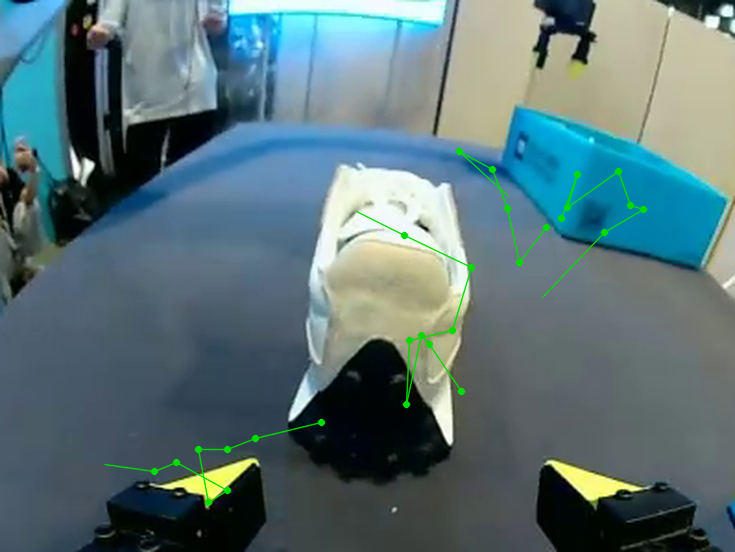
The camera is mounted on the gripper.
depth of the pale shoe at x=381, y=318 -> 155 mm
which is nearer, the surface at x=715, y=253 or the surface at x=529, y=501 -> the surface at x=529, y=501
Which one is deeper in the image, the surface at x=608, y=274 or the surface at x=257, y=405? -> the surface at x=608, y=274
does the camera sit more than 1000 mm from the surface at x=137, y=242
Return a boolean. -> false
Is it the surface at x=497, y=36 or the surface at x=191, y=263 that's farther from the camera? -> the surface at x=497, y=36
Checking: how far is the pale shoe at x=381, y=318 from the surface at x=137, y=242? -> 364 mm
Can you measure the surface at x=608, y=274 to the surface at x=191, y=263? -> 476 mm
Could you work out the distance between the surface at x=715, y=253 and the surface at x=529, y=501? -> 2932 mm
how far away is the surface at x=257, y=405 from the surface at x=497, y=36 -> 2256 mm
